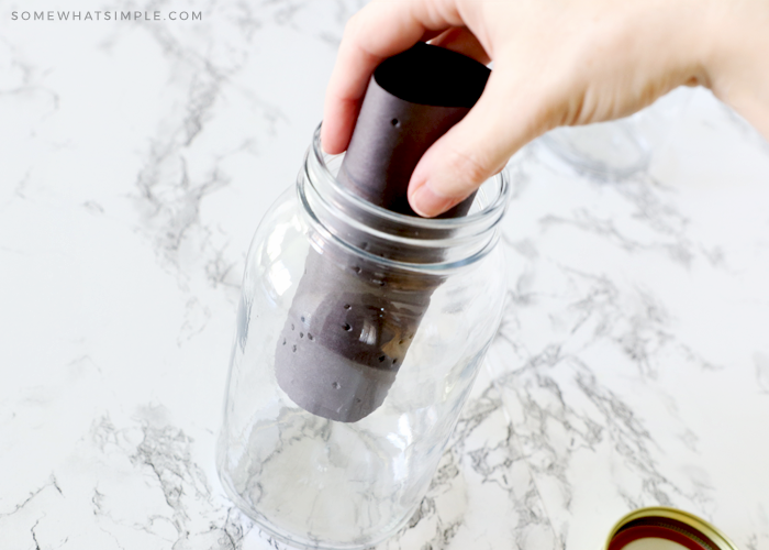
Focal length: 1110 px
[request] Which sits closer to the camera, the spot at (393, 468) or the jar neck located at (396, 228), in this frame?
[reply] the jar neck located at (396, 228)
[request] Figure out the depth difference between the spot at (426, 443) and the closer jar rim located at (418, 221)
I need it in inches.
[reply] 4.1 in
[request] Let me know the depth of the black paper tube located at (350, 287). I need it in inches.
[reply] 15.7 in
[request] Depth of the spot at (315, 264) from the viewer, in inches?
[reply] 15.8 in
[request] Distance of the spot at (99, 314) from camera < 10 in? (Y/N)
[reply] N
